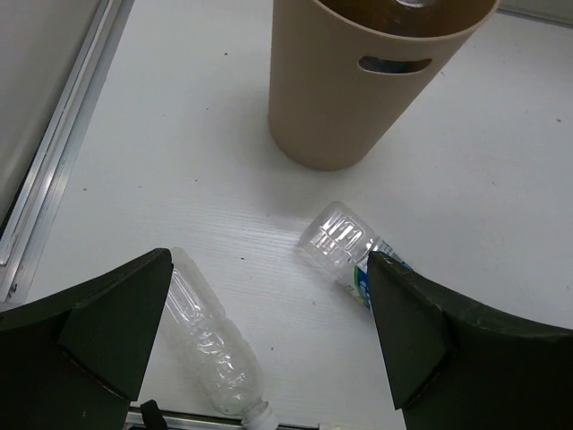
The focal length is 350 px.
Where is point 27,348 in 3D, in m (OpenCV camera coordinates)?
(-0.049, 0.026, 0.068)

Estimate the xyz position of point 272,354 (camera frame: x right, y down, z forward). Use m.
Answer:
(-0.008, 0.155, 0.402)

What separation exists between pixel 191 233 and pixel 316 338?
19.7 cm

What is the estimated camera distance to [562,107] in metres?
0.57

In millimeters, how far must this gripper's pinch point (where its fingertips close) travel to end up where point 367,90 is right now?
221

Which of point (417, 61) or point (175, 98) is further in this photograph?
point (175, 98)

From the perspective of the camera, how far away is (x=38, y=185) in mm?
440

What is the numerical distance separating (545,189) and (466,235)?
16.0 cm

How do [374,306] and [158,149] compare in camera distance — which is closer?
[374,306]

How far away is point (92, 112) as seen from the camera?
47.7 centimetres

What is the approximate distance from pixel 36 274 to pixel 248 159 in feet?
0.94

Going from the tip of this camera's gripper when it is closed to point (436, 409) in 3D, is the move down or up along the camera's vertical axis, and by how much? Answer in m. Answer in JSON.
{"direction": "down", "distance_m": 0.029}

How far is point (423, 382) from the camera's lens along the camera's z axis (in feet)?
0.29

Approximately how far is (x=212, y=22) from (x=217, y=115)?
17.0cm

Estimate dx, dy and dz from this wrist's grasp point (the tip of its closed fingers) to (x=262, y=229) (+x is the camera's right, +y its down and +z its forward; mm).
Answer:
(-16, -2, 298)

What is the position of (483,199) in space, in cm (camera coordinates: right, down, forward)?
(29.3, -2.7, 50.1)

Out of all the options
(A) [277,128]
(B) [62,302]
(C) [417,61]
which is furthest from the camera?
(A) [277,128]

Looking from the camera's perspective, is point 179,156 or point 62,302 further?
point 179,156

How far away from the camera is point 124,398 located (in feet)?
0.36

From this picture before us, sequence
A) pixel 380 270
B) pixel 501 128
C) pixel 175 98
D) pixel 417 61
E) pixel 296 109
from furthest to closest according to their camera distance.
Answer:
pixel 501 128 → pixel 175 98 → pixel 296 109 → pixel 417 61 → pixel 380 270

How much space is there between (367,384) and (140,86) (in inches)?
19.32

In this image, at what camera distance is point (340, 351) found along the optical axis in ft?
1.35

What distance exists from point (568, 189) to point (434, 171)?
0.21m

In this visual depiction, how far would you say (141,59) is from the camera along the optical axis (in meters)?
0.51

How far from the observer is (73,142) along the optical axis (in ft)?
1.51

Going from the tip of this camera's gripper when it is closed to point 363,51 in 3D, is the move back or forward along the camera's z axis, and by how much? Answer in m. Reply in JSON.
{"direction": "forward", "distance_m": 0.118}

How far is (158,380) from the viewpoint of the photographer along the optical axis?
1.245 feet
